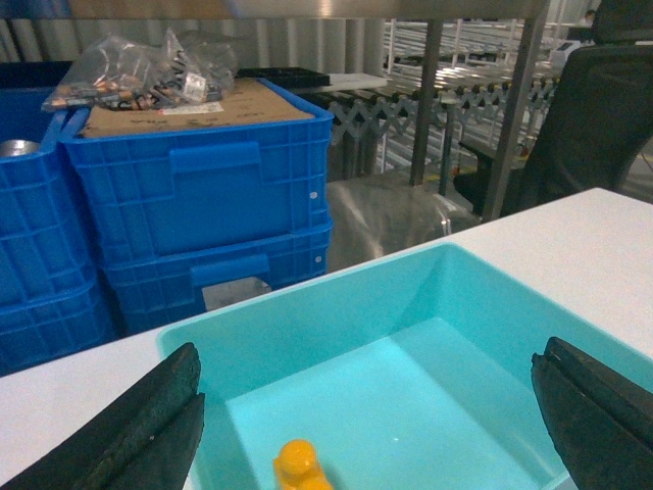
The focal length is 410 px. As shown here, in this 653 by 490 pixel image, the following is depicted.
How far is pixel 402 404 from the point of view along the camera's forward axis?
38.8cm

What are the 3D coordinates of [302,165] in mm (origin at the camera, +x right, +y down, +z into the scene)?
(-44, -120, 550)

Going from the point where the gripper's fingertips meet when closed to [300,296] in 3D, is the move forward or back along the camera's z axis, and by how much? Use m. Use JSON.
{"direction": "forward", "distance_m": 0.283}

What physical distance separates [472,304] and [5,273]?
49.1 centimetres

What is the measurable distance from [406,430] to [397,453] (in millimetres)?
25

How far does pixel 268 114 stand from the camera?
0.599 m

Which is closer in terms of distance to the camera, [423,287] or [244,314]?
[244,314]

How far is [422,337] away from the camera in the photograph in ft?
1.524

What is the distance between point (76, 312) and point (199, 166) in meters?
0.222

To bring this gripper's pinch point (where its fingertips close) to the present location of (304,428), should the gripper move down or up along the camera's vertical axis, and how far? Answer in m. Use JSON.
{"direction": "down", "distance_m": 0.131}

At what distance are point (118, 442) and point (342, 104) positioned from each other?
159.3cm

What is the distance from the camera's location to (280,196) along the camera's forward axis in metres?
0.558

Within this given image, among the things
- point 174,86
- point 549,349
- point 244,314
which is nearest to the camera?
point 549,349

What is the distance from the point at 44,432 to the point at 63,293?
0.154 meters

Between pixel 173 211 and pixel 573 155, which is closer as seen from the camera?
pixel 173 211

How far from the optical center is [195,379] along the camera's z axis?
0.098 m

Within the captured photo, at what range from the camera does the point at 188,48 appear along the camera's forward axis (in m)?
0.672

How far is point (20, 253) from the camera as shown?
42.4 cm

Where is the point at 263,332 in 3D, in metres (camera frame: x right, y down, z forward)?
(-0.066, 0.070, 0.378)

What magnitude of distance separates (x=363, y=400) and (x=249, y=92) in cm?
58.1

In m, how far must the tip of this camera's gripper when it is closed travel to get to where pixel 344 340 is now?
0.341

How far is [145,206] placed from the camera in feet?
1.622

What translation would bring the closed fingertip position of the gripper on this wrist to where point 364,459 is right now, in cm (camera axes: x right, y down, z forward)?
(1.5, 14.7, 24.0)

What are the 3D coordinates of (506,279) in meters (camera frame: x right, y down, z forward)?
(0.163, 0.023, 0.393)

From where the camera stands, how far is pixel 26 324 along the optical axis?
0.455 metres

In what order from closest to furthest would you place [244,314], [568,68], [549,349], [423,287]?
[549,349] < [244,314] < [423,287] < [568,68]

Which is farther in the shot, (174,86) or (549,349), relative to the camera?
(174,86)
